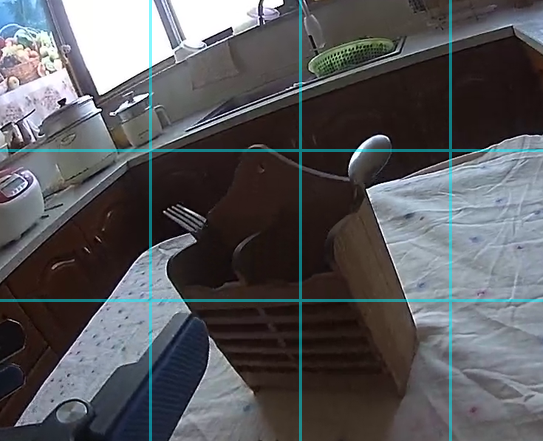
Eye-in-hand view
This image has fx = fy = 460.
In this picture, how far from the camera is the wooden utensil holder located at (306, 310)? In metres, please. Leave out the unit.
0.28
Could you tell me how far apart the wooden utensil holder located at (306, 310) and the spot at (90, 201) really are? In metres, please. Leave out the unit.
1.31
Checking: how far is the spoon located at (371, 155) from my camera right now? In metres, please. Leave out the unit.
0.28
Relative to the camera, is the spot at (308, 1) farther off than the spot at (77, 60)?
no
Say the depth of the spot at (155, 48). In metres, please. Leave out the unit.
2.16
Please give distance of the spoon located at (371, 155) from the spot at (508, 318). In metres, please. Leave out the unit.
0.16
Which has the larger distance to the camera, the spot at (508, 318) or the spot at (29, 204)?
spot at (29, 204)
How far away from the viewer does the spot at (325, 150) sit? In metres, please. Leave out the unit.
1.35
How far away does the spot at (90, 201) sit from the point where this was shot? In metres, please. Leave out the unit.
1.42
